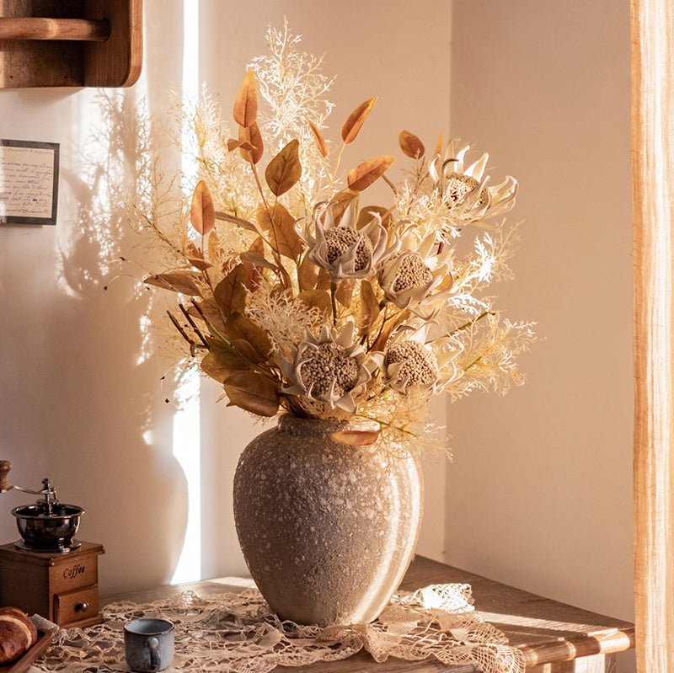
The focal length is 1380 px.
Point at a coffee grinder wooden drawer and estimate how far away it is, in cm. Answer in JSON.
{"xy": [77, 606], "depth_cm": 187.7}
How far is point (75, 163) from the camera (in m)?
2.042
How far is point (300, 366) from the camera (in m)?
1.745
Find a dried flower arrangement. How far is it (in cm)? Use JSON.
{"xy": [334, 261], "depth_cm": 174.2}
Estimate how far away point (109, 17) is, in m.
1.969
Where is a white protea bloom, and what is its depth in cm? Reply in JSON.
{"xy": [329, 368], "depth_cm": 174.6}
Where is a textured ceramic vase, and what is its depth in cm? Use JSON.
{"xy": [325, 521], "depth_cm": 180.2}
